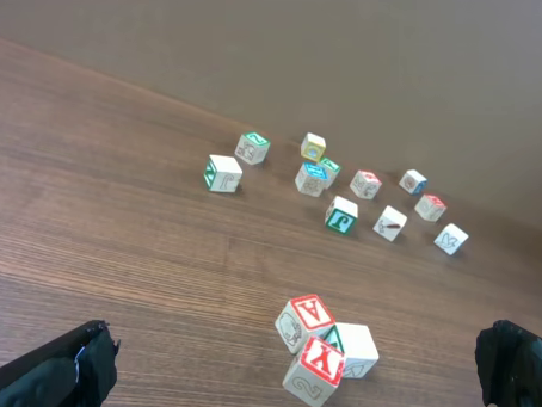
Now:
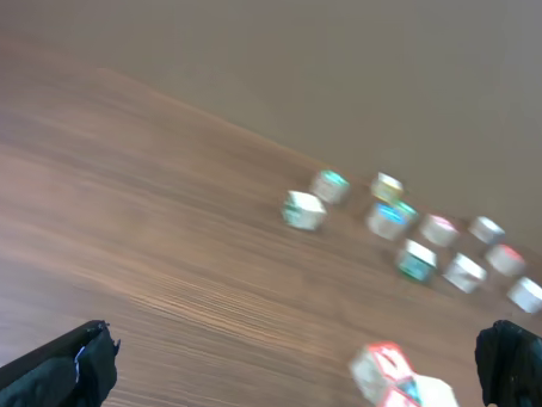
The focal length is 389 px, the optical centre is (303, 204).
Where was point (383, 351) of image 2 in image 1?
[306, 304]
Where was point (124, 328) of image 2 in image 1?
[16, 311]
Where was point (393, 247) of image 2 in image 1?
[319, 204]
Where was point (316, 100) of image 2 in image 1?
[232, 59]
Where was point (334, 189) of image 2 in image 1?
[256, 150]
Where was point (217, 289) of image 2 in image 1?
[127, 260]
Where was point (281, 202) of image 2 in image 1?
[201, 167]
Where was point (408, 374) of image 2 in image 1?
[330, 323]
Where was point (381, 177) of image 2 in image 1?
[309, 137]
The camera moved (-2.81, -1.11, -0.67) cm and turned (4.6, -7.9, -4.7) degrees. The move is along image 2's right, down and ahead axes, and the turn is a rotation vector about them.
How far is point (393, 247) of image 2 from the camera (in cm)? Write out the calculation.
Same point in image 1: (319, 204)
Lens distortion: small
With the camera's turn undone = (319, 204) rotated by (-4.6, 7.9, 4.7) degrees = (372, 239)
Parallax in x = 372 - 393 = -21 px
Pixels from centre = 372 - 303 = 69 px
Depth = (focal length * move right - pixels from centre * move ahead) / parallax = (389 * (-2.81) - 69 * (-0.67)) / (-21) = (-1093.09 - (-46.23)) / (-21) = -1046.86 / (-21) = 49.9 cm
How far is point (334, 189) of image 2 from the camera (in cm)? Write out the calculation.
Same point in image 1: (256, 150)
Lens distortion: small
With the camera's turn undone = (256, 150) rotated by (-4.6, 7.9, 4.7) degrees = (313, 180)
Parallax in x = 313 - 334 = -21 px
Pixels from centre = 313 - 303 = 10 px
Depth = (focal length * move right - pixels from centre * move ahead) / parallax = (389 * (-2.81) - 10 * (-0.67)) / (-21) = (-1093.09 - (-6.7)) / (-21) = -1086.39 / (-21) = 51.7 cm
